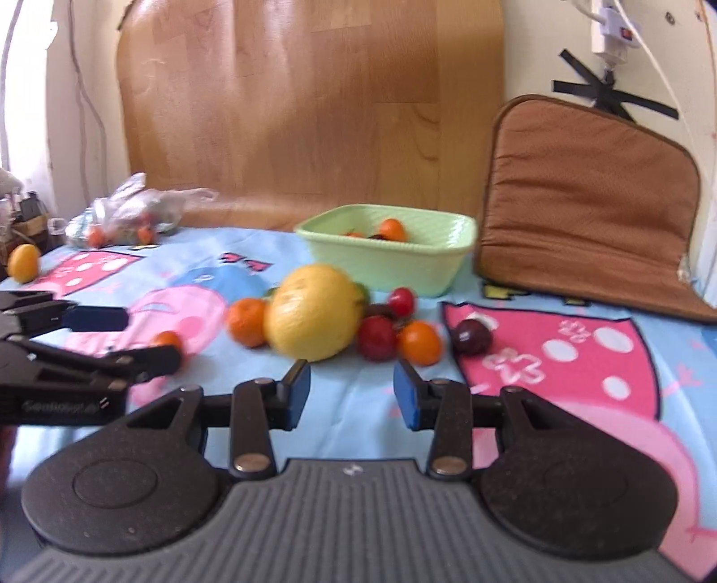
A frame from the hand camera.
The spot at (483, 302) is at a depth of 296 mm.
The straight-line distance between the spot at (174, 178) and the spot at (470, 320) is 638 mm.
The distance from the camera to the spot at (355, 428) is 173 mm.
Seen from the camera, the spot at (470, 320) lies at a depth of 227 mm.
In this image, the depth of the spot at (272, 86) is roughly 450 mm.
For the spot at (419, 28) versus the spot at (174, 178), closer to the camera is the spot at (419, 28).
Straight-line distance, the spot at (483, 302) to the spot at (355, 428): 185 mm.
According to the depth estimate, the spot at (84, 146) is 599 mm from the camera.
